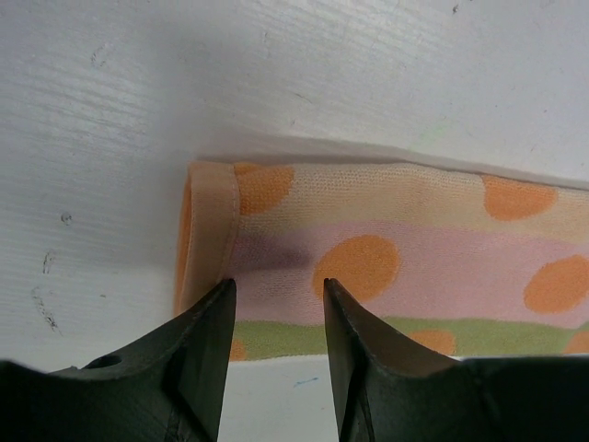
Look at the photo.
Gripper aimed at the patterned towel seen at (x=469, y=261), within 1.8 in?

nope

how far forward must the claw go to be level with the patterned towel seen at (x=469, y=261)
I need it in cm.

3.2 cm

